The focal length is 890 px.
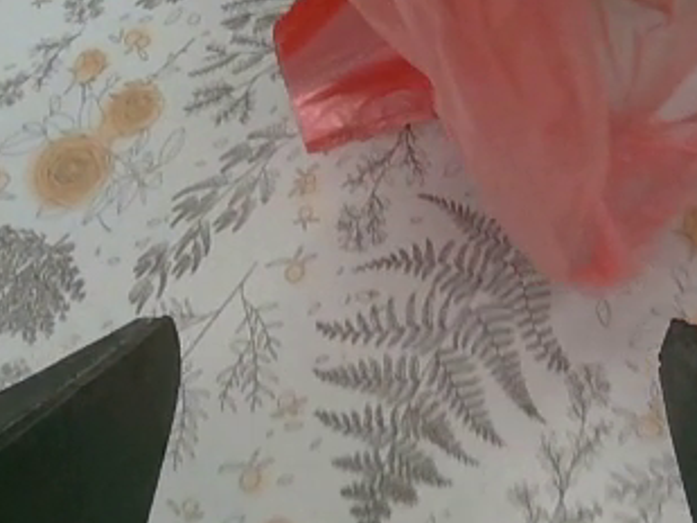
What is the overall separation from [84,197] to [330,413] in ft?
0.529

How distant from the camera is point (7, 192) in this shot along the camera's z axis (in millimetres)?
437

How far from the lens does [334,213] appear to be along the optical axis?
1.294ft

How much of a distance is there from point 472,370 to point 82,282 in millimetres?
181

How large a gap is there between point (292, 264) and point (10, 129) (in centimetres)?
16.8

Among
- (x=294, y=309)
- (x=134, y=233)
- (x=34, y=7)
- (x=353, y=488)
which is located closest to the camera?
(x=353, y=488)

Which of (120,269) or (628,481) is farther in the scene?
(120,269)

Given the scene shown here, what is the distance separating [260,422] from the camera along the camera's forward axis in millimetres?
369

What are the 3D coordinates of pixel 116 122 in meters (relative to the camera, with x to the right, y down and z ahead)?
(-0.112, -0.067, 0.438)

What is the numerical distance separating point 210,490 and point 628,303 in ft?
0.604

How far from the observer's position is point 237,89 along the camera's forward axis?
429mm

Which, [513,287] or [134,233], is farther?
[134,233]

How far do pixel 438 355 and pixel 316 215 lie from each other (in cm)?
8.5

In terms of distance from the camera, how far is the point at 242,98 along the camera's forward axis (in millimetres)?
427

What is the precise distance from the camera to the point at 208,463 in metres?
0.367

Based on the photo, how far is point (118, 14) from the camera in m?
0.462

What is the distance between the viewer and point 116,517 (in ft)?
0.412

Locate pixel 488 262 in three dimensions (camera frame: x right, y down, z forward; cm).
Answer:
(5.9, 0.0, 37.1)

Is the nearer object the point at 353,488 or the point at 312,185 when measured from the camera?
the point at 353,488

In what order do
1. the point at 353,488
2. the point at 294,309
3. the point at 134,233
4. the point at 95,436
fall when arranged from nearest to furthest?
the point at 95,436
the point at 353,488
the point at 294,309
the point at 134,233

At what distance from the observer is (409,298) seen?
373 mm

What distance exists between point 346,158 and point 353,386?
0.343 feet

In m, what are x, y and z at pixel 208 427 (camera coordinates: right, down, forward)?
(-0.057, 0.068, 0.373)
